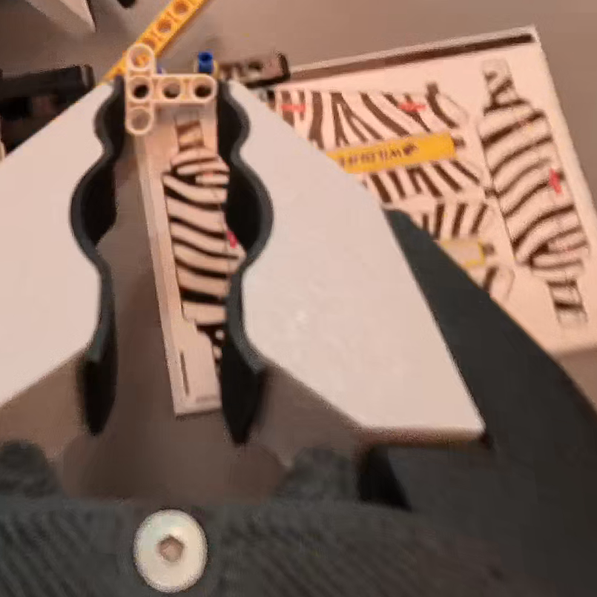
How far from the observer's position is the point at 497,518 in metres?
0.068

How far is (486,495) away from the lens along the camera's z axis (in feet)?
0.228

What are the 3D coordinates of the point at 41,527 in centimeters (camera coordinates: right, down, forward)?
(-2.3, 1.9, 5.5)

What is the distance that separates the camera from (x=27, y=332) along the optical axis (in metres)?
0.071

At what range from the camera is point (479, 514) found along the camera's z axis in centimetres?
6.8

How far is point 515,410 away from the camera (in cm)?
7.7

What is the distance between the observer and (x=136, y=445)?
198 mm

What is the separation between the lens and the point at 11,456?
6.1cm

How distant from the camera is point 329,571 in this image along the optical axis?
0.058 metres

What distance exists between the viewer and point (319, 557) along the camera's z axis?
0.058 m
